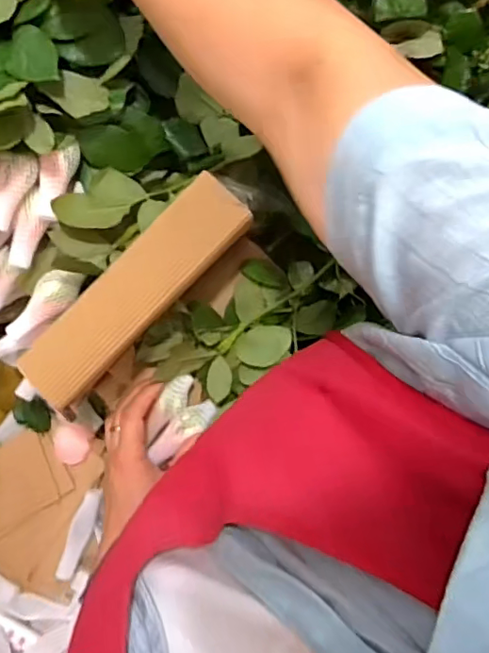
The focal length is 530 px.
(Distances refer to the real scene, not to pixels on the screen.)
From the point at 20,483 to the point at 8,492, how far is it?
0.01 meters

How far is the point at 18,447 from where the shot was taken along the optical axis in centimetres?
57.6

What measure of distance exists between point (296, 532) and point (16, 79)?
35.2 centimetres

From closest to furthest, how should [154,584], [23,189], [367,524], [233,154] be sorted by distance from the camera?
[367,524] → [154,584] → [23,189] → [233,154]

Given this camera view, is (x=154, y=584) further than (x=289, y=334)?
No

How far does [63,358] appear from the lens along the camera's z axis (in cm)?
40.2

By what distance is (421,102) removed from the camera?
9.52 inches

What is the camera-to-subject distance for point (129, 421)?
45.4 cm

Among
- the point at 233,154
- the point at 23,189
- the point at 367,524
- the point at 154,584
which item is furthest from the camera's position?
the point at 233,154

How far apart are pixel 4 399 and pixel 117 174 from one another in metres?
0.31

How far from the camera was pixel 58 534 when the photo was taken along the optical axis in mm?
575

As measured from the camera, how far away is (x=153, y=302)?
426mm

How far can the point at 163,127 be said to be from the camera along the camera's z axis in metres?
0.43

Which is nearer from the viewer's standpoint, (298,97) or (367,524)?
(367,524)

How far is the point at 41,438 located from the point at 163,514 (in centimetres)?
33.3

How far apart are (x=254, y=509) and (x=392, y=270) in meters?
0.12

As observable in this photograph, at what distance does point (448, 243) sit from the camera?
21.2cm

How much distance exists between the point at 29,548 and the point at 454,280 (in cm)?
54.0

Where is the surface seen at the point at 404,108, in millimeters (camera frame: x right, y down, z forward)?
(73, -100, 239)

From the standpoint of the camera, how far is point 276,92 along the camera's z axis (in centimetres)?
29.0

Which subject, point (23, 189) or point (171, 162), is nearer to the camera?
point (23, 189)

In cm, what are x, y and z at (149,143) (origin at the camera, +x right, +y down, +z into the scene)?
(-8.0, -15.3, 42.8)

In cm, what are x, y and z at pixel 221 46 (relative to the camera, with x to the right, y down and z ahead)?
(-1.3, -16.2, 29.2)
